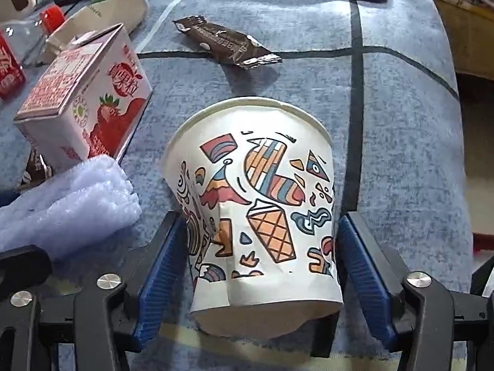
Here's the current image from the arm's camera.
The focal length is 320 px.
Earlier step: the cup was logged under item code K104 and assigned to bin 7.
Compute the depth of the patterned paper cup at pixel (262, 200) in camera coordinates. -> ~3.7 inches
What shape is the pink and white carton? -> The carton is shaped like a rectangular box.
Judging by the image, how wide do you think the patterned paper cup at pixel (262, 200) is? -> ~2.0 inches
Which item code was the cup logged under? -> The cup was logged under item code K104.
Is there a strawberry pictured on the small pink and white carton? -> Yes, there is.
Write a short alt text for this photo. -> Gripper around a decorated paper cup on a blue cloth
